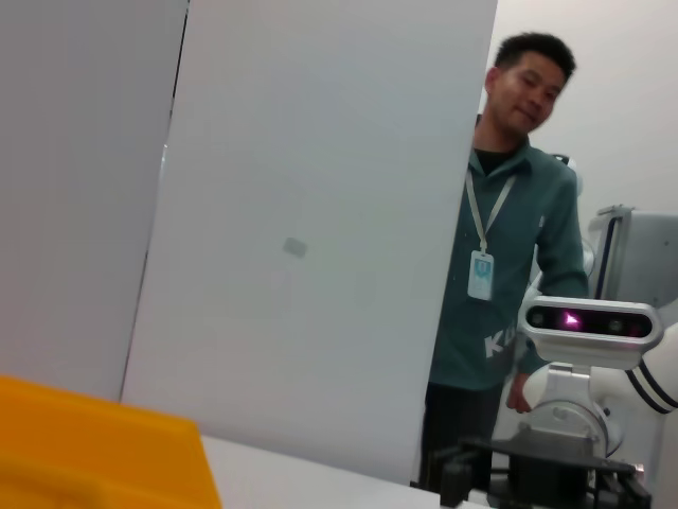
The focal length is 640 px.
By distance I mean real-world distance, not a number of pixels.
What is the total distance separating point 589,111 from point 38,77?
2.204 metres

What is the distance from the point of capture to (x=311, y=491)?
71.3 cm

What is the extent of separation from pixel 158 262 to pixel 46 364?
212mm

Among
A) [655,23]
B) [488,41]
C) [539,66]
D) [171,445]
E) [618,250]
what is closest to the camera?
[171,445]

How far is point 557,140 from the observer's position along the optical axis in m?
2.417

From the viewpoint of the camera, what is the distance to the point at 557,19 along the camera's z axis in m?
2.406

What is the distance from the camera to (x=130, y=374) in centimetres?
86.9

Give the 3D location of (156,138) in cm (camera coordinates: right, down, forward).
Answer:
(-22.6, -15.3, 83.2)

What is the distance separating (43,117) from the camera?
615 millimetres

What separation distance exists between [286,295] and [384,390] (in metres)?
0.176

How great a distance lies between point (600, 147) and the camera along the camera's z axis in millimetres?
2400

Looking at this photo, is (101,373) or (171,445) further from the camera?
(101,373)

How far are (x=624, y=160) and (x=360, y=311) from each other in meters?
1.917

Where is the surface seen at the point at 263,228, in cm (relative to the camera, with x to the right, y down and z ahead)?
(-9.0, -3.8, 84.4)

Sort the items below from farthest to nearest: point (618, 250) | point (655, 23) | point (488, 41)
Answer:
point (655, 23) → point (618, 250) → point (488, 41)

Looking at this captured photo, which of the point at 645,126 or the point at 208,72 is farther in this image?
the point at 645,126

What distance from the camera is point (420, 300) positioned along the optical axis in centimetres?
82.4

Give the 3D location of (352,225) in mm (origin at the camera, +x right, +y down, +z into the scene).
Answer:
(26, -42, 832)

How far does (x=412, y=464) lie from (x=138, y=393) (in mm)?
374

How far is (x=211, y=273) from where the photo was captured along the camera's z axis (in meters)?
0.854

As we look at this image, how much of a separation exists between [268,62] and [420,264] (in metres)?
0.327

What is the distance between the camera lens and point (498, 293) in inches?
49.57
